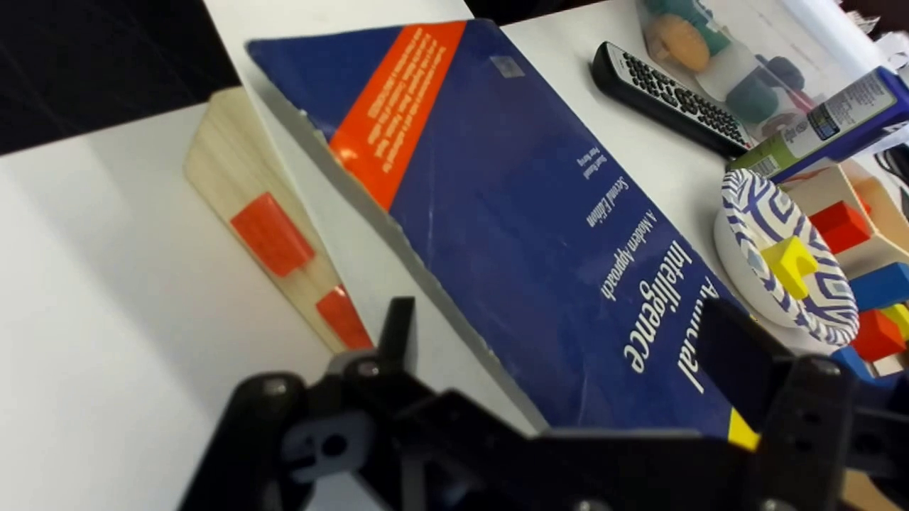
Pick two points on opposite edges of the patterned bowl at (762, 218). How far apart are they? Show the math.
Physical size ≈ 13.8 cm
Edge pixels: (723, 182), (837, 345)
Size in pixels = √((837 − 723)² + (345 − 182)²) = 199 px
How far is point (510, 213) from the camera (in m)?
0.212
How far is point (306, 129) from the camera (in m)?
0.169
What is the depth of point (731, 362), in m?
0.139
